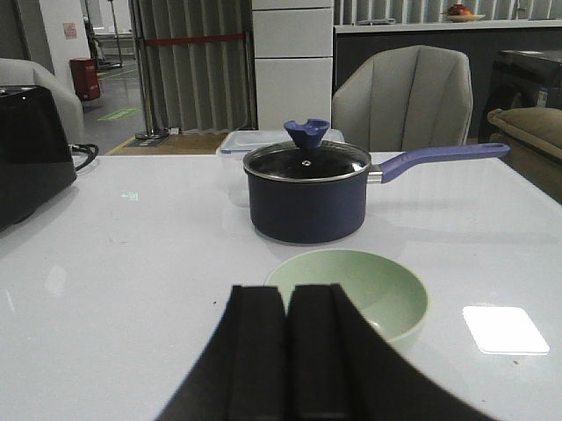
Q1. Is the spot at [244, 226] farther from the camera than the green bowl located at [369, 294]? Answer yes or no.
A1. Yes

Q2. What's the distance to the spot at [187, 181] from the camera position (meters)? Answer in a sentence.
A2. The camera sees the spot at [187, 181] at a depth of 0.784 meters.

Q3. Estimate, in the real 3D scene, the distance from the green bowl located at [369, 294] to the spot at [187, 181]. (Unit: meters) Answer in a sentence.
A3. Taking depth into account, the green bowl located at [369, 294] and the spot at [187, 181] are 0.464 meters apart.

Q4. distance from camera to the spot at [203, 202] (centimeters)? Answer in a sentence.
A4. The distance between the lens and the spot at [203, 202] is 69.2 centimeters.

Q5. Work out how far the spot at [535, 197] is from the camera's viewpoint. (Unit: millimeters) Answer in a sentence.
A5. From where the picture was taken, the spot at [535, 197] is about 670 millimeters away.

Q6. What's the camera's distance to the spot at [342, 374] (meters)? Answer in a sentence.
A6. In this image, the depth of the spot at [342, 374] is roughly 0.083 meters.

